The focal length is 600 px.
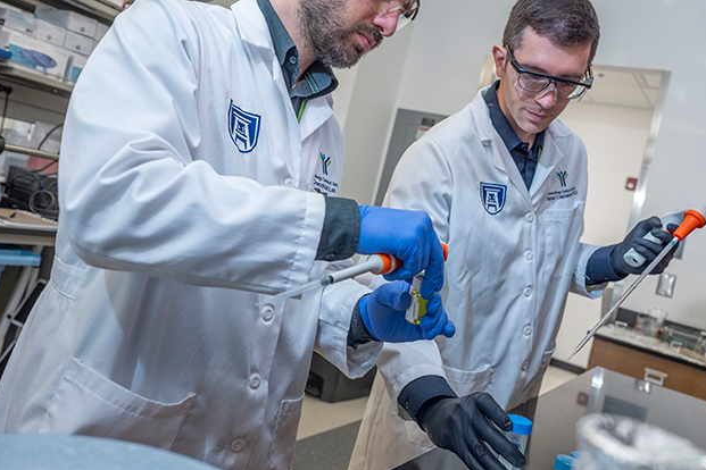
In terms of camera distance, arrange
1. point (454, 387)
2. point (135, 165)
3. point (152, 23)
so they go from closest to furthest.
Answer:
1. point (135, 165)
2. point (152, 23)
3. point (454, 387)

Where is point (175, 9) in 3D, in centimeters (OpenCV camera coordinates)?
(-28, -35, 94)

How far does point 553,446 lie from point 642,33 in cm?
366

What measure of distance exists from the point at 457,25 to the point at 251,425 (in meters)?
4.14

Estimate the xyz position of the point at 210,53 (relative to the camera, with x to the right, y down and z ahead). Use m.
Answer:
(-0.23, -0.29, 0.97)

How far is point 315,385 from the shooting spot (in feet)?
12.8

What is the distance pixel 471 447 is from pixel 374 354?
35 cm

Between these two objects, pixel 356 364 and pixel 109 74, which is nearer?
pixel 109 74

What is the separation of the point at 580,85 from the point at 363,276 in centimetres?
72

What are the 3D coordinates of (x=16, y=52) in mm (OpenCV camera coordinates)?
(-1552, -852, 2876)

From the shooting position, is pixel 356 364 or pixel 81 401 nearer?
pixel 81 401

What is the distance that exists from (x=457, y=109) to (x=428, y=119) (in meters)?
0.27

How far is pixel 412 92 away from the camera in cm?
479

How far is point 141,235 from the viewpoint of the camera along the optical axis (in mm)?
753

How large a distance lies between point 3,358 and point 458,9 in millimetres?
3730

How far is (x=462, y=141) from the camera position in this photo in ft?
4.87

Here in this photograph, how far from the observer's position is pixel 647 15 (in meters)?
3.84

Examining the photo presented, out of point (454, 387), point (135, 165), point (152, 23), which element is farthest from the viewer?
point (454, 387)

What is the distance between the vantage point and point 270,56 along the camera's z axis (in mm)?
1078

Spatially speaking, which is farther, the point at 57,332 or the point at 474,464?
the point at 57,332

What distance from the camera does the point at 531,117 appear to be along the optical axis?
1466mm

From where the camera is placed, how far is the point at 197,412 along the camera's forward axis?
3.36ft

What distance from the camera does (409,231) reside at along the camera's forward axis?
84 cm
